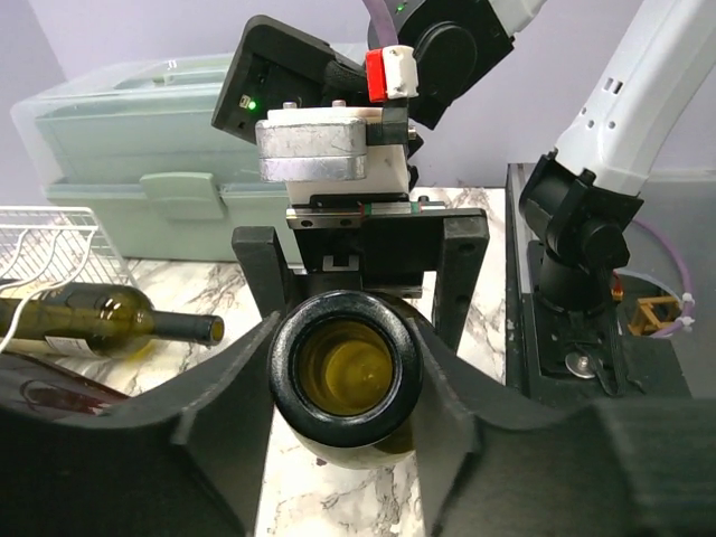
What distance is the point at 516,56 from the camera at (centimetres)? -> The depth is 59.4 centimetres.
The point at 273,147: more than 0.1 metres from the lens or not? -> yes
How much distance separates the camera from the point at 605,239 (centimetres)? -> About 34.5 centimetres.
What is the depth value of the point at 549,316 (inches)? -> The camera is 16.9 inches from the point at 549,316.
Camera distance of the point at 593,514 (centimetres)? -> It's 3.7 centimetres away.
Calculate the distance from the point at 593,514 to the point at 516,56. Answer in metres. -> Roughly 0.669 metres.
